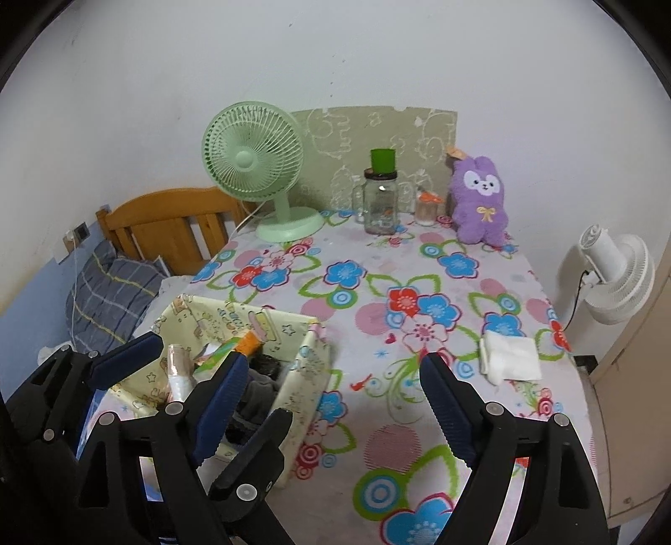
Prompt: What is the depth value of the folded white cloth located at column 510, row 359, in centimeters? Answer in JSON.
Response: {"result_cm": 25.2}

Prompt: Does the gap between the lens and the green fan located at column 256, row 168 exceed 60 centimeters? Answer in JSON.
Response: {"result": false}

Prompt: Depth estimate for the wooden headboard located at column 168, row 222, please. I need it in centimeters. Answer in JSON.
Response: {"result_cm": 81.0}

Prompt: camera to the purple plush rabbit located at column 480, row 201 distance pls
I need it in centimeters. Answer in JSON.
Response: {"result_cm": 47.3}

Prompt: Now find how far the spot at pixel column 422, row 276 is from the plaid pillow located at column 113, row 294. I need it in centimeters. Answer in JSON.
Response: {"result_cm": 105.8}

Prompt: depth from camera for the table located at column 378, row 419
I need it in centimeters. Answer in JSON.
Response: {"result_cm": 25.2}

